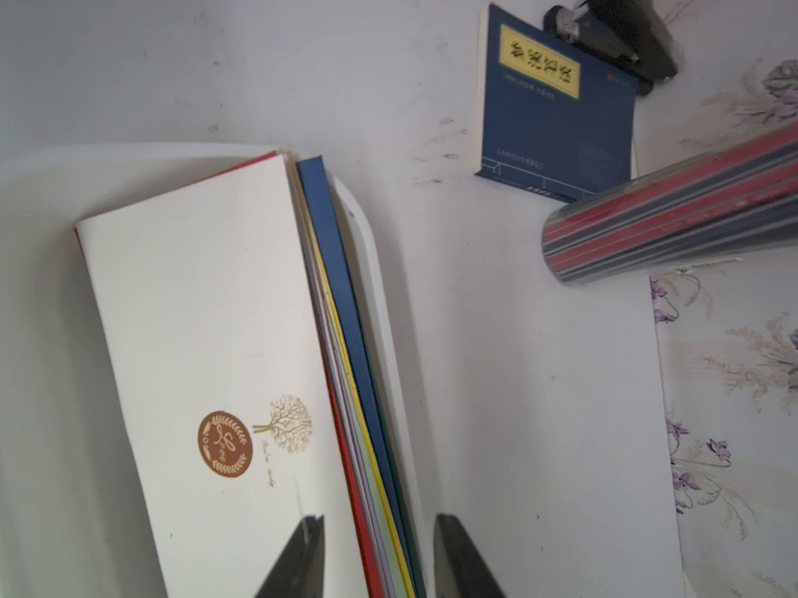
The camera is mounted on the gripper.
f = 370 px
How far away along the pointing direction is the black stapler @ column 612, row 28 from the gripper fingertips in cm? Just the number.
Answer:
34.0
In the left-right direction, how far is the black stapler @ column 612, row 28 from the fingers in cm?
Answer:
right by 20.9
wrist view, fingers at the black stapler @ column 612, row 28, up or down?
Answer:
up
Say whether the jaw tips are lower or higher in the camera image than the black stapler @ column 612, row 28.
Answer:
lower
